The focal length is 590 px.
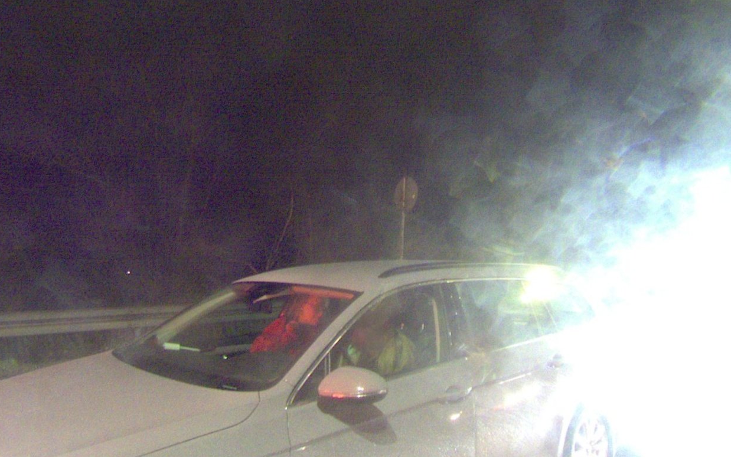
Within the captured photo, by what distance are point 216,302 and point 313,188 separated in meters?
13.1

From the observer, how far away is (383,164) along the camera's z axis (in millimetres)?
23824

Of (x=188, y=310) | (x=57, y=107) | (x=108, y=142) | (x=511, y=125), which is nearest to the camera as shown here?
(x=188, y=310)

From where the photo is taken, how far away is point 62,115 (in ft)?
45.9

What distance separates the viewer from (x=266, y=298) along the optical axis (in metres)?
3.09

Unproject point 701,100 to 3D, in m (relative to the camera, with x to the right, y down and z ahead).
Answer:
(25.93, -9.53, 48.30)

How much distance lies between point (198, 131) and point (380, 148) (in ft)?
30.1

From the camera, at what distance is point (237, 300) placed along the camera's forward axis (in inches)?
131

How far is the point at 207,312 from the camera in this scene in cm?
348

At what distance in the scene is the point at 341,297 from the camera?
118 inches

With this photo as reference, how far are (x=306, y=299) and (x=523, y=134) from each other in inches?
981

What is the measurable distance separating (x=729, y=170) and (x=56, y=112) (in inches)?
1529

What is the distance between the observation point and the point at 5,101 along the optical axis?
13482mm

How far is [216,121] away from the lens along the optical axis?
16.6 m

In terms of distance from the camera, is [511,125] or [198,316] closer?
[198,316]

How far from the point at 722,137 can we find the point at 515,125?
1962 centimetres

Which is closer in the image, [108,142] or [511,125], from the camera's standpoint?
[108,142]

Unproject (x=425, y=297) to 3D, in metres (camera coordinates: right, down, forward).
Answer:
(0.30, 0.35, 3.08)

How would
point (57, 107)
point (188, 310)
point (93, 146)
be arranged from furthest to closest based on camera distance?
point (93, 146)
point (57, 107)
point (188, 310)

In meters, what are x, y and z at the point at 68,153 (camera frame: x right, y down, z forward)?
(-7.88, -1.92, 15.00)

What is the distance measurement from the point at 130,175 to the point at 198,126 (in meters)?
2.92

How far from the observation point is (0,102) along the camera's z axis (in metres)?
13.5

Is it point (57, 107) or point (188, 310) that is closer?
point (188, 310)
